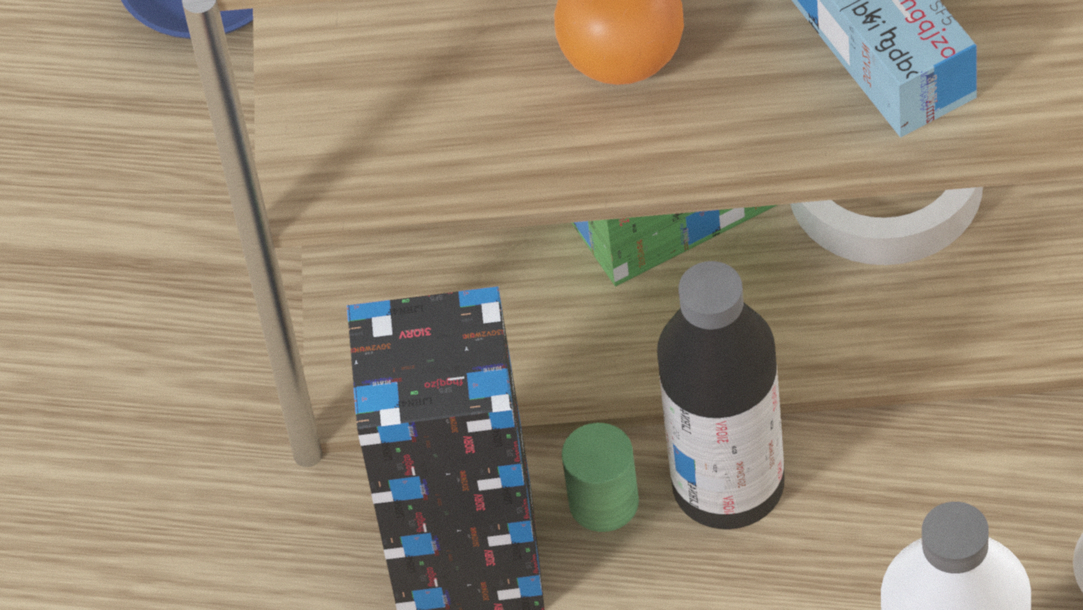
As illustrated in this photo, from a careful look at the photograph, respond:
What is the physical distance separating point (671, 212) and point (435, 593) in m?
0.230

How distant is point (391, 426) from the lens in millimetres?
2054

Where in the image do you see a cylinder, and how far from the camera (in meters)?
[600,477], 2.190 meters

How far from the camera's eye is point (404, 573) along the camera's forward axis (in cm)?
216.3

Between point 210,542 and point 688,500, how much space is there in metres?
0.243

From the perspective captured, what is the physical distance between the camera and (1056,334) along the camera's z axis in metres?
2.260

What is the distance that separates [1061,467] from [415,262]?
354mm

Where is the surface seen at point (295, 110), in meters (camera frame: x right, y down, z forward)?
(-0.119, -0.094, 2.147)

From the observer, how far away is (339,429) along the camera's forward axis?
2.264m

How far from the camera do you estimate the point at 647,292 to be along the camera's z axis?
2.295 metres

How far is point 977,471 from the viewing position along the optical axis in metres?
2.230

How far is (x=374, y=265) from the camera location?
2318mm

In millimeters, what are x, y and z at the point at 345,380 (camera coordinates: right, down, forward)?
(-100, 39, 2280)

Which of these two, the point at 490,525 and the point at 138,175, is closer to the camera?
the point at 490,525

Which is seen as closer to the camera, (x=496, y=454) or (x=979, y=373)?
(x=496, y=454)

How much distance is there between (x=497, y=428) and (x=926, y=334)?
299 millimetres

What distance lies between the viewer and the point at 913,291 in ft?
7.484
